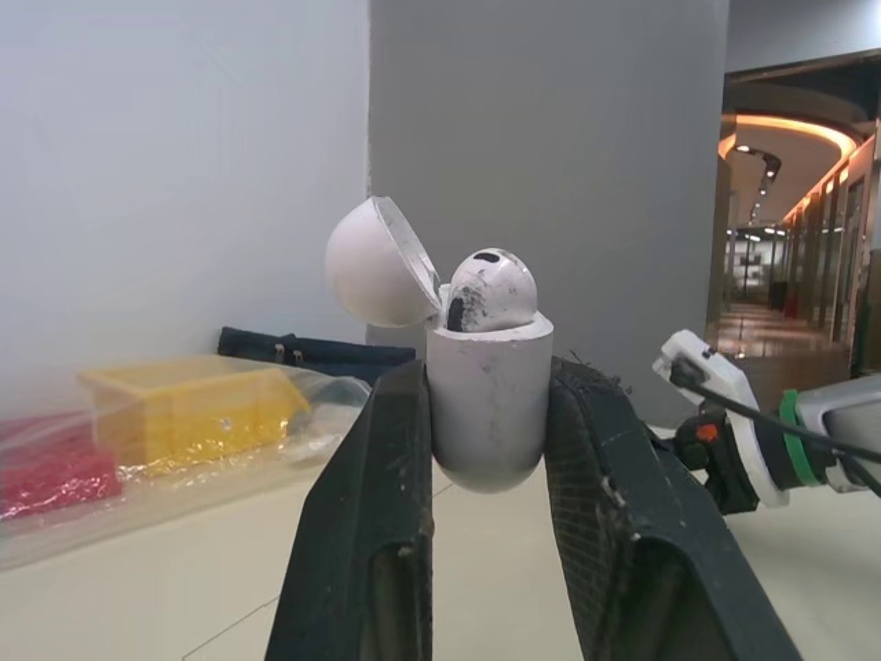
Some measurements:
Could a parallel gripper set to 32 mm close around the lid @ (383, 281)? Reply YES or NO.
YES
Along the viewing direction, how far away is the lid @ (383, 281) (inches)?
3.3 in
